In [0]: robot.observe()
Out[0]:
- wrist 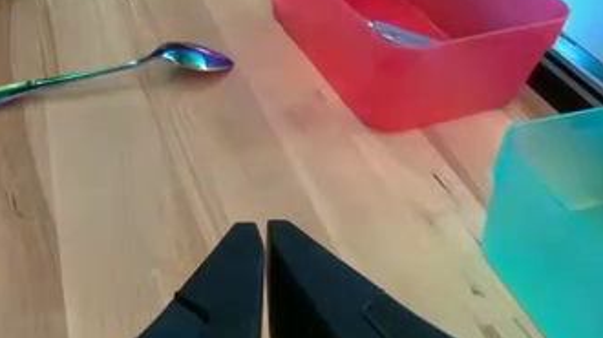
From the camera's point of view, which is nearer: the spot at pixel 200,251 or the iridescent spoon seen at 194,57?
spot at pixel 200,251

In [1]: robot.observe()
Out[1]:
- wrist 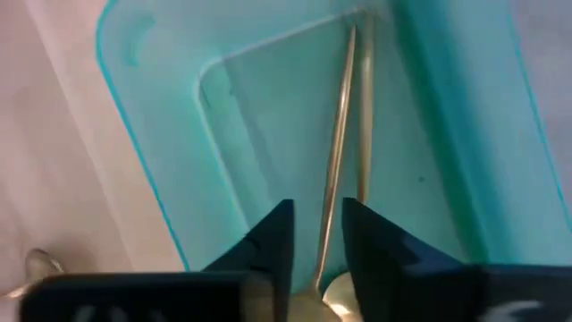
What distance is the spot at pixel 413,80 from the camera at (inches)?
6.1

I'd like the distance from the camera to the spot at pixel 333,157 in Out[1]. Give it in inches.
6.3

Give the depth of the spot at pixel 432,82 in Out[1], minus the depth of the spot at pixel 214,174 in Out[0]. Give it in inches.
-7.4

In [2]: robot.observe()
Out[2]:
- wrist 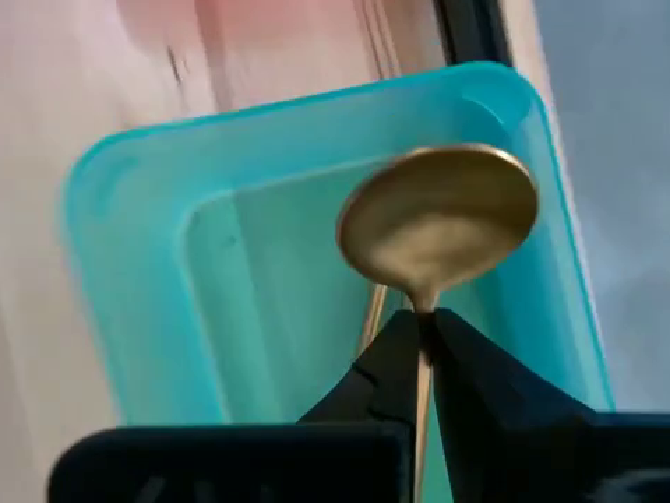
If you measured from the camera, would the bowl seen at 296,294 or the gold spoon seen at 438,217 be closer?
gold spoon

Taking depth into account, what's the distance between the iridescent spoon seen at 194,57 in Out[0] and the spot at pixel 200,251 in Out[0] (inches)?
6.0

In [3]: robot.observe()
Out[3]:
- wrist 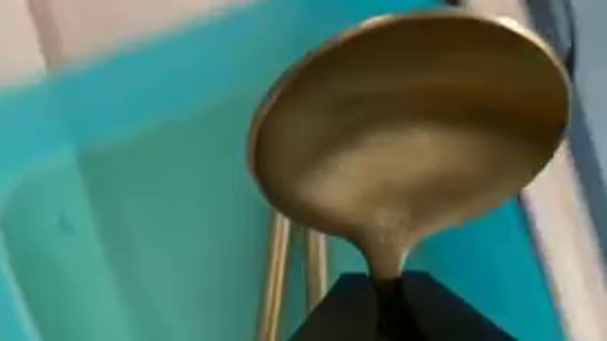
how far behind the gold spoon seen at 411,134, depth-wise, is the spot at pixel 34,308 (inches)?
3.9

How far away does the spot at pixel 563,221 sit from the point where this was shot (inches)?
8.6

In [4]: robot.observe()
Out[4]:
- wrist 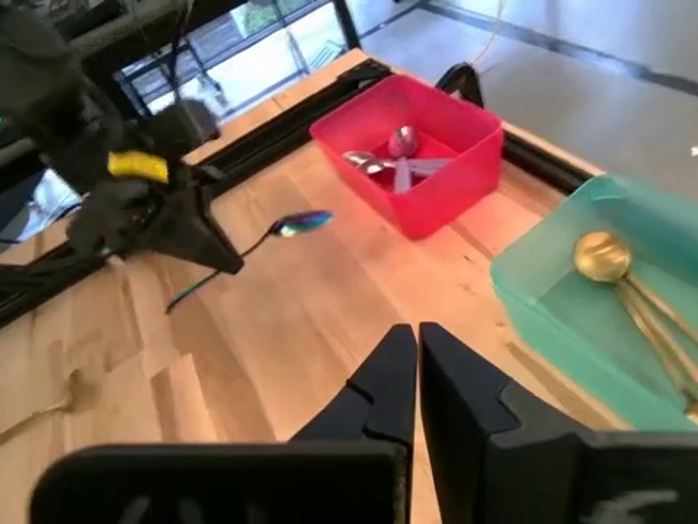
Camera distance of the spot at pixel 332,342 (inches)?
15.8

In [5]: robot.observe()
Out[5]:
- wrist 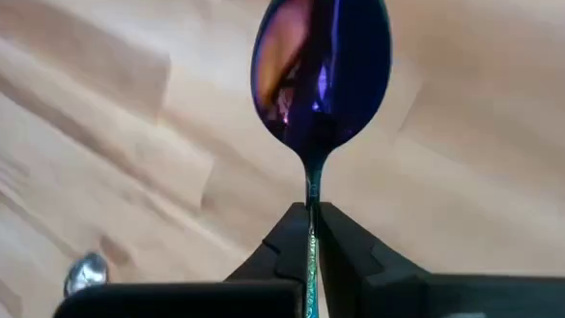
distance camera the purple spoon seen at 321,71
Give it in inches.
3.6

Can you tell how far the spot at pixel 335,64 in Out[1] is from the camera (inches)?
6.2

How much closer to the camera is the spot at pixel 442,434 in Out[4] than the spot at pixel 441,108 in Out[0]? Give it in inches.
11.8

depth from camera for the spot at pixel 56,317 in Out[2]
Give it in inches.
6.9

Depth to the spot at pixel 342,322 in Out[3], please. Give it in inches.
3.3

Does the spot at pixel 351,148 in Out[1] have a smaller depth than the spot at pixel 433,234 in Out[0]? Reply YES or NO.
YES

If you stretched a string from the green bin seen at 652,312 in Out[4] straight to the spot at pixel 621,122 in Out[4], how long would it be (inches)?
67.2

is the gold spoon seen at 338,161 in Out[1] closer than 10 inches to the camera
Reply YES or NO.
YES

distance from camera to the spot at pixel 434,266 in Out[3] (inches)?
8.3

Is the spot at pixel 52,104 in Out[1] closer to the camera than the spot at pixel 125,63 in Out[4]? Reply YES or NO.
YES

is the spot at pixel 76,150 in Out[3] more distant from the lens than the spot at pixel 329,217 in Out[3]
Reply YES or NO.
YES

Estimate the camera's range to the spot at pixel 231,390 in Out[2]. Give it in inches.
7.0

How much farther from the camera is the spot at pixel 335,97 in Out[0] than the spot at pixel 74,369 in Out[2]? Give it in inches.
8.7

